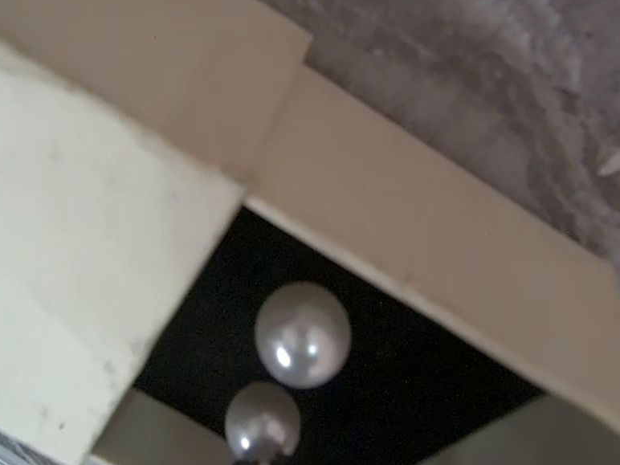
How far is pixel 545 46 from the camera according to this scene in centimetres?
7.4

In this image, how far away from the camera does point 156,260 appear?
2.57 inches

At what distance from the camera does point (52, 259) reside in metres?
0.070

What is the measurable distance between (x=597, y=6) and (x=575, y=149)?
0.020 meters

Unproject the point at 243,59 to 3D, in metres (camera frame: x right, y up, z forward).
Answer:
(-0.009, 0.021, 0.068)

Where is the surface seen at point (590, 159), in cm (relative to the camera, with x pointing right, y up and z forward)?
(4.1, 1.0, 8.3)

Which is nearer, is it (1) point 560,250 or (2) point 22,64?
(2) point 22,64

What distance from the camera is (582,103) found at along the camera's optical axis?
78mm

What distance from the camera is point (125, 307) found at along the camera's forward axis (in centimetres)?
7.2

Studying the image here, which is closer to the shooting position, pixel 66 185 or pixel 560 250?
pixel 66 185

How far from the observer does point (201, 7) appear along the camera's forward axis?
70 millimetres

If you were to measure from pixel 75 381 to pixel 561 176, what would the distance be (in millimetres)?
81

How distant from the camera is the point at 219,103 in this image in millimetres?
62

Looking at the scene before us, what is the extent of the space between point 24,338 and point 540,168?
83 mm

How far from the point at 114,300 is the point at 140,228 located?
0.54 inches

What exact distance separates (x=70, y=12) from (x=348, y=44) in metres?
0.039

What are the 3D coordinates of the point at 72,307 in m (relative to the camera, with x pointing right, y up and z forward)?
(-0.034, -0.010, 0.074)

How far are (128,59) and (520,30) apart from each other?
5.1 cm

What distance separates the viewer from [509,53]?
0.247ft

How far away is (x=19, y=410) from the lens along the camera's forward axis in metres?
0.094
